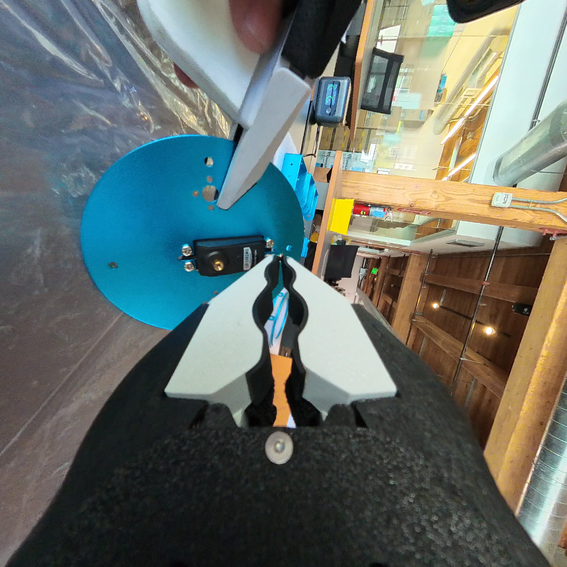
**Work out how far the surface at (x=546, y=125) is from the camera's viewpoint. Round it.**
226 cm.

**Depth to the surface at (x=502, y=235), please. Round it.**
340 cm.

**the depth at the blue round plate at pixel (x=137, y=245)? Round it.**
12 cm.

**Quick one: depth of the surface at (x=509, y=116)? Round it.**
321 cm.

